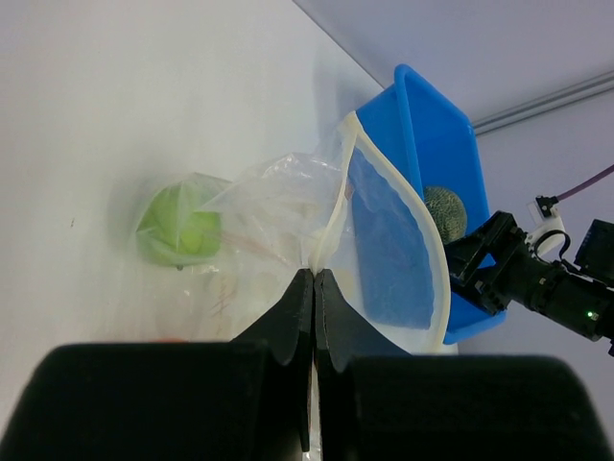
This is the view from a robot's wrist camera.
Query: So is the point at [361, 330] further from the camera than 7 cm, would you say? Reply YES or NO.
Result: YES
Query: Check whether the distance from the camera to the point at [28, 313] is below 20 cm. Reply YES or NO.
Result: NO
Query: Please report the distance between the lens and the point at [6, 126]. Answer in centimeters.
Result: Roughly 26.7 cm from the viewpoint.
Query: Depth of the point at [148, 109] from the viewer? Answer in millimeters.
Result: Maybe 354 mm.
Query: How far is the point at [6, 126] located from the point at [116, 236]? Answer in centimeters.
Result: I get 10.8 cm.
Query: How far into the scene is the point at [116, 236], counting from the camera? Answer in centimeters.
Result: Close to 31.0 cm.
